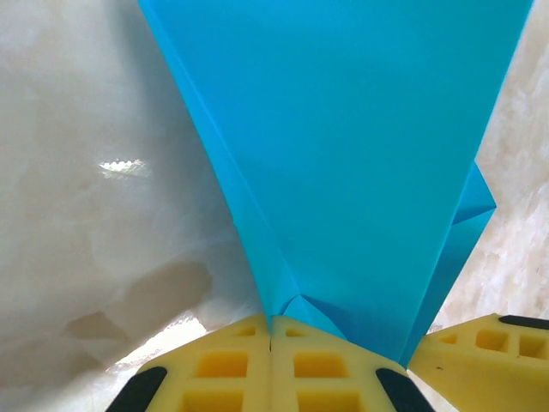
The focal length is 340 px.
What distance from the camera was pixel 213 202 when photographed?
10.2 cm

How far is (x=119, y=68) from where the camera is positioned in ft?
0.268

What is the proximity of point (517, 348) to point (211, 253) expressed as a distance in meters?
0.098

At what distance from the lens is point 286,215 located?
0.304ft

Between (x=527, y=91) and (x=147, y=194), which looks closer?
(x=147, y=194)

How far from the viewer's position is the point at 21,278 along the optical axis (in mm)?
77

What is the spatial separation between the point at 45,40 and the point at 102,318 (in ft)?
0.222

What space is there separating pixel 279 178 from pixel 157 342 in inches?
2.36

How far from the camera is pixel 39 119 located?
74 mm

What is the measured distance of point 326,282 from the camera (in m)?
0.101

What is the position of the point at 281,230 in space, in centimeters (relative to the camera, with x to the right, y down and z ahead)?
(0.4, 0.6, 9.5)

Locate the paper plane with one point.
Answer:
(360, 129)

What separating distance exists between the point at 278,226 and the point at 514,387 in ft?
0.297

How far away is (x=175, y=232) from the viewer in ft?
0.316

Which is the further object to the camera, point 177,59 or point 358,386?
point 177,59

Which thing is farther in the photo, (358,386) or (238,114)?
(238,114)

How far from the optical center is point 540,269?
11.00 inches

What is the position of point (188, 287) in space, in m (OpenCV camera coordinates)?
(-0.024, 0.024, 0.101)
